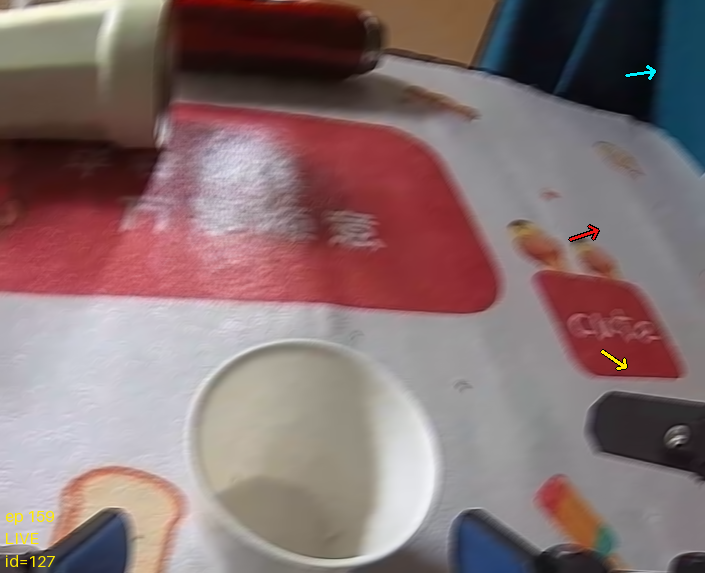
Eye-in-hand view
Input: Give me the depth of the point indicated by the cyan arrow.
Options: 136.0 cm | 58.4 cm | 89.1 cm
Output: 58.4 cm
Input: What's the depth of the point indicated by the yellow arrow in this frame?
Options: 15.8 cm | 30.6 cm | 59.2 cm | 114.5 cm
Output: 30.6 cm
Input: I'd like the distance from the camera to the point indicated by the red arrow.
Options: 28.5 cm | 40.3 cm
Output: 40.3 cm
